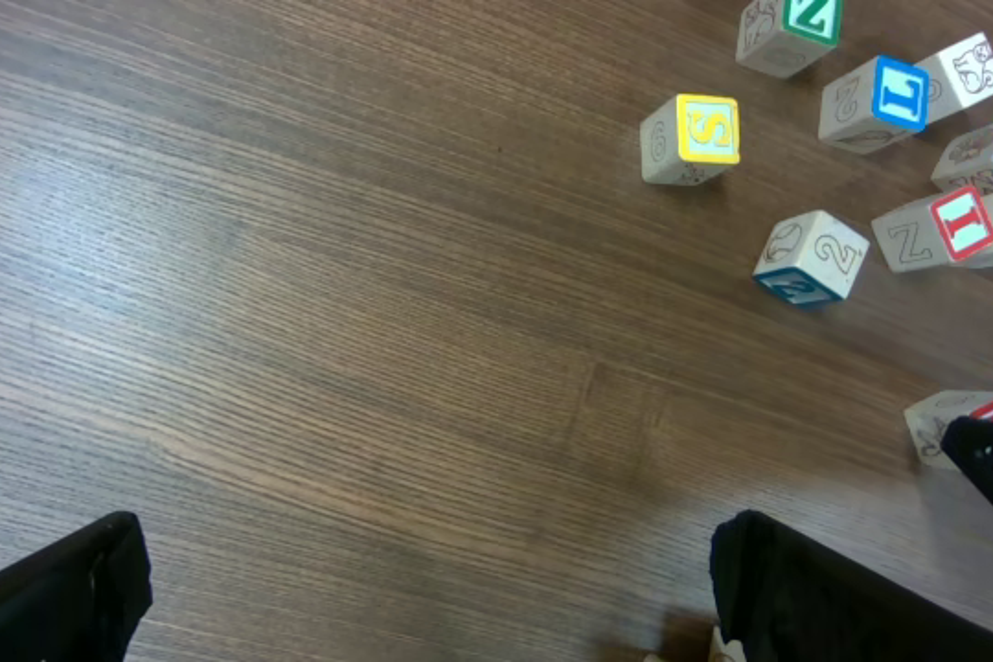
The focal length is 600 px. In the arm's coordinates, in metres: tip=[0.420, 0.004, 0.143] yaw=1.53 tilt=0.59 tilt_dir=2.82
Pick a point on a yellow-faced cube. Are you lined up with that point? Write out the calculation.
Yellow-faced cube: at (690, 129)
Spot straight below the gripper: (371, 453)
Error right in the image: about 0.130 m
Error up in the image: about 0.136 m
Image right, in the arm's axes = (cos(yaw), sin(yaw)) = (cos(1.53), sin(1.53)) = (0.041, 0.999)
Image up, in the arm's axes = (-sin(yaw), cos(yaw)) = (-0.999, 0.041)
Move = error right * image right + error up * image up = 0.130 * (0.041, 0.999) + 0.136 * (-0.999, 0.041) = (-0.131, 0.135) m
New position = tip + move = (0.420, 0.004) + (-0.131, 0.135) = (0.289, 0.139) m
Length of the move = sqrt((-0.131)^2 + 0.135^2) = 0.188 m
Lined up (within 0.02 m)? 0.188 >= 0.02, so no
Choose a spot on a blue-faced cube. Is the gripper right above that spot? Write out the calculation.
Blue-faced cube: at (813, 254)
Spot straight below the gripper: (371, 453)
Error right in the image: about 0.190 m
Error up in the image: about 0.086 m
Image right, in the arm's axes = (cos(yaw), sin(yaw)) = (cos(1.53), sin(1.53)) = (0.041, 0.999)
Image up, in the arm's axes = (-sin(yaw), cos(yaw)) = (-0.999, 0.041)
Move = error right * image right + error up * image up = 0.190 * (0.041, 0.999) + 0.086 * (-0.999, 0.041) = (-0.078, 0.193) m
New position = tip + move = (0.420, 0.004) + (-0.078, 0.193) = (0.342, 0.197) m
Length of the move = sqrt((-0.078)^2 + 0.193^2) = 0.208 m
Lined up (within 0.02 m)? 0.208 >= 0.02, so no
